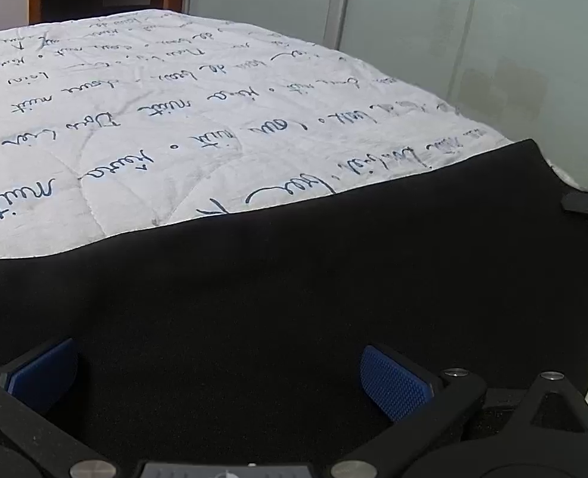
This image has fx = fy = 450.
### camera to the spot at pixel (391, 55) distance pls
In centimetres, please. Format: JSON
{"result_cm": 78}

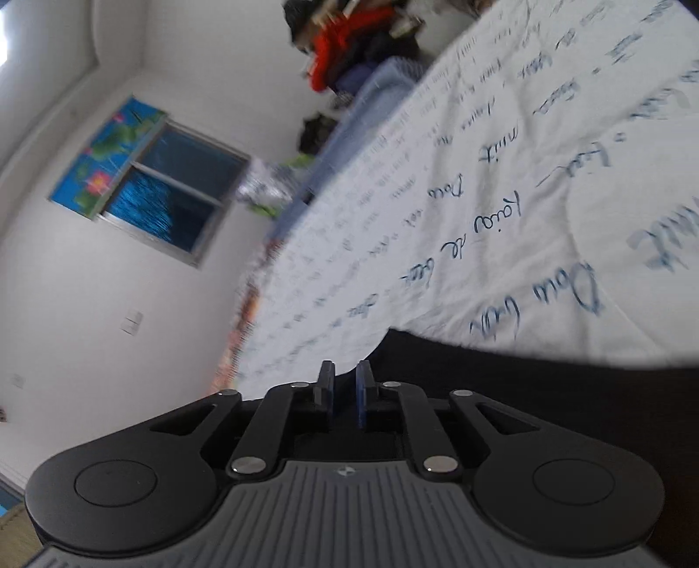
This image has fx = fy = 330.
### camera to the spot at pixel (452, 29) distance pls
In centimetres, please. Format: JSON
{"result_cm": 126}

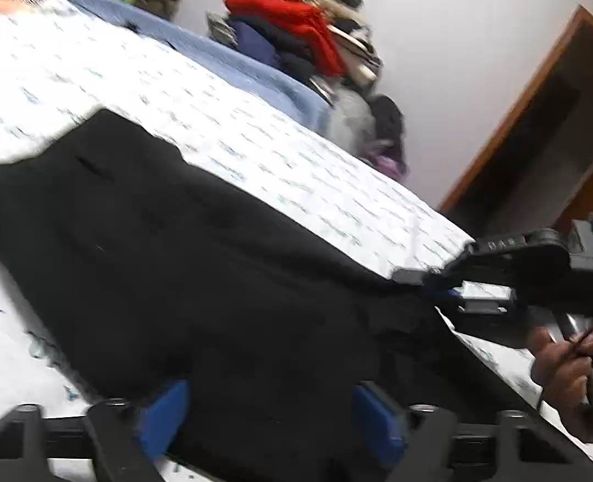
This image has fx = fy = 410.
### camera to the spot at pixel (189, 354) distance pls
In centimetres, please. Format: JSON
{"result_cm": 17}

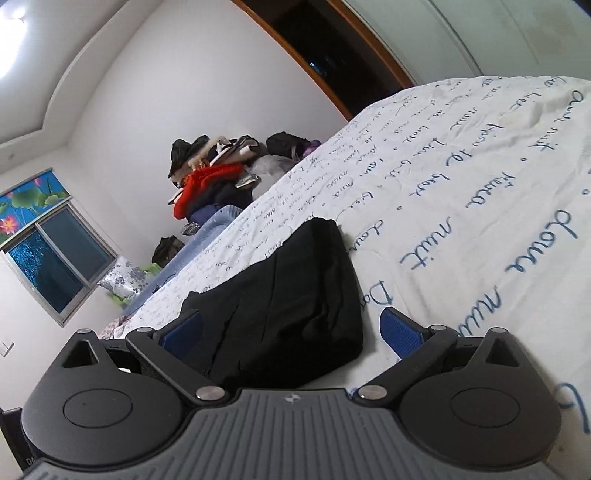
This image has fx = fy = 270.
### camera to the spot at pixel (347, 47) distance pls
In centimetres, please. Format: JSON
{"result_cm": 314}

